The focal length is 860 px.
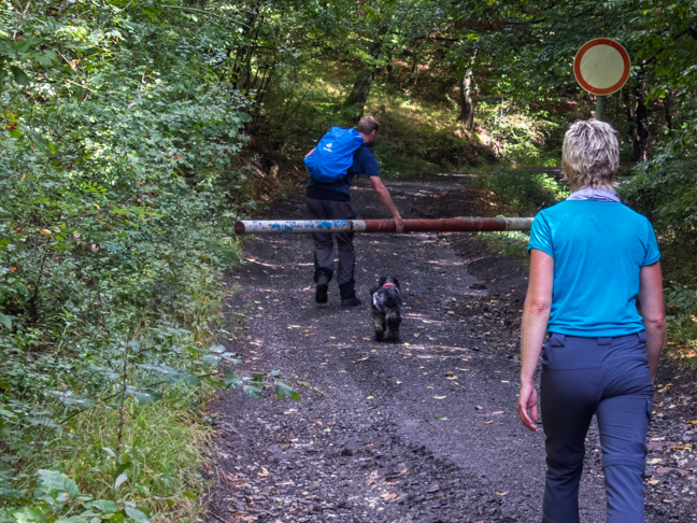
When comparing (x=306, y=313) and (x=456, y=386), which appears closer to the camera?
(x=456, y=386)

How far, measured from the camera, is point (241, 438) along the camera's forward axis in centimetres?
700

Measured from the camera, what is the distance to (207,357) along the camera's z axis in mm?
3996

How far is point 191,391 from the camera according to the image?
6871 mm

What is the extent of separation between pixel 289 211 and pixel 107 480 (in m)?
15.9

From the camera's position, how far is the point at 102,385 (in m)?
5.69

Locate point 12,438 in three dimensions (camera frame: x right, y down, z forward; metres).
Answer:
(-1.80, 0.96, 4.89)

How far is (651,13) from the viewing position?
8.84 m

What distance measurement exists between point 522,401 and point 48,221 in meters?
4.32

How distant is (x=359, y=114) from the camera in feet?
94.7

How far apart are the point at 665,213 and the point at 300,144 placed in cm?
1563

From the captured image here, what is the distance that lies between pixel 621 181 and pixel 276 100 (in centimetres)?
1407

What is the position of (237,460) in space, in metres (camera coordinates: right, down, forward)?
(-0.82, 1.48, 6.55)

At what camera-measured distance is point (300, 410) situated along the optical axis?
7.92 m

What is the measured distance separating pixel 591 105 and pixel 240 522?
21648 mm

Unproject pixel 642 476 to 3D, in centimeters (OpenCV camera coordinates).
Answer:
(129, 95, 366)

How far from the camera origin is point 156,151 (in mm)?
8650

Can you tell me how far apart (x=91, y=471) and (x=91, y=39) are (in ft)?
11.2

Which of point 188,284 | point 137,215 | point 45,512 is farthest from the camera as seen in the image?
point 188,284

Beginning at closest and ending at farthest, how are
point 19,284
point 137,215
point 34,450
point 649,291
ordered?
point 649,291
point 34,450
point 19,284
point 137,215

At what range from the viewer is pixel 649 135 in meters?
18.1

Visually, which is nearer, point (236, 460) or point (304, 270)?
point (236, 460)

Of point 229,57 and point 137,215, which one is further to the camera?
point 229,57
